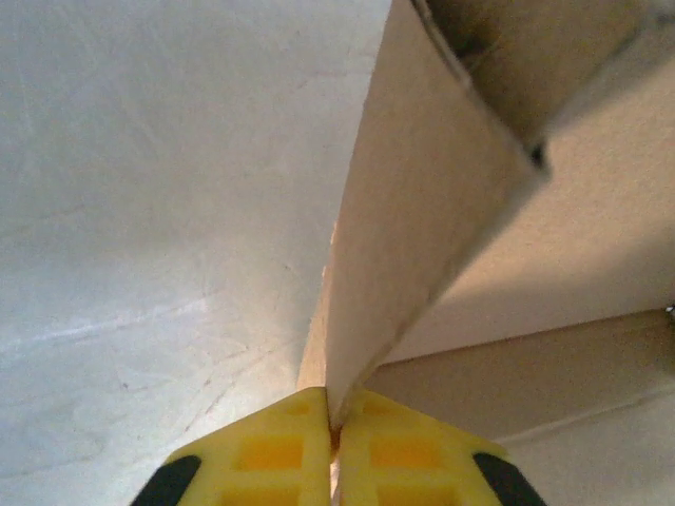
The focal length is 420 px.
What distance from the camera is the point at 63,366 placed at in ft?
0.347

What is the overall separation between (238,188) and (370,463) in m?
0.077

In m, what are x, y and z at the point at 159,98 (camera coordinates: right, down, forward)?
(-0.039, -0.035, 0.093)

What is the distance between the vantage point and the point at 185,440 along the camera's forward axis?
139mm

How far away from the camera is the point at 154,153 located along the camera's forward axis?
97mm

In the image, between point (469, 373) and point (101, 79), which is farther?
point (469, 373)

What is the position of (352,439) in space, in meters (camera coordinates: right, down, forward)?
(0.003, 0.030, 0.068)

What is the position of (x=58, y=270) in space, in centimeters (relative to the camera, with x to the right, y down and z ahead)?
(-6.4, 0.4, 9.6)

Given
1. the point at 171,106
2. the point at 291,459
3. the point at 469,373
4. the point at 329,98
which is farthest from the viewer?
the point at 469,373

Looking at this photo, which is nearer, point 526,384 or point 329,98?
point 329,98

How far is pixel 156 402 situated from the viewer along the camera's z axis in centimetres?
12.6

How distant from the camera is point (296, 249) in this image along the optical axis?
0.430 feet

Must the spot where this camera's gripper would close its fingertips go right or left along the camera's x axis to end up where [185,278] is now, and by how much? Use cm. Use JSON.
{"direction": "left", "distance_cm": 4.1}

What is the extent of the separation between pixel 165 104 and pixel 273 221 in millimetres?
43

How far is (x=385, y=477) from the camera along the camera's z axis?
58mm

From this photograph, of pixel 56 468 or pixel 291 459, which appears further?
pixel 56 468

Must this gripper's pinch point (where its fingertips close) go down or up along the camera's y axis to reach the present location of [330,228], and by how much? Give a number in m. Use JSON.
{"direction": "up", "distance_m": 0.044}

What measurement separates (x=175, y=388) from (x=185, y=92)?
0.087 meters

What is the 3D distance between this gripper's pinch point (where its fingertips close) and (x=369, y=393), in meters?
0.011

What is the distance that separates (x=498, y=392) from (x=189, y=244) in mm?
140

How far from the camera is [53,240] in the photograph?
0.304 feet

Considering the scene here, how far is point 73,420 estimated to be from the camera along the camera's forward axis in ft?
0.373

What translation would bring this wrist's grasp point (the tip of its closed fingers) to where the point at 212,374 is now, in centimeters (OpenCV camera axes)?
(-3.9, 0.4, 4.1)

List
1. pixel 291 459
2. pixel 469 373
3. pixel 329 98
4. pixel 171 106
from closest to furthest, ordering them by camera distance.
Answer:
pixel 291 459
pixel 171 106
pixel 329 98
pixel 469 373

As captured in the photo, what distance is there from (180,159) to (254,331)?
6.1 cm

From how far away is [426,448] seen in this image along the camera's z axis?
0.224ft
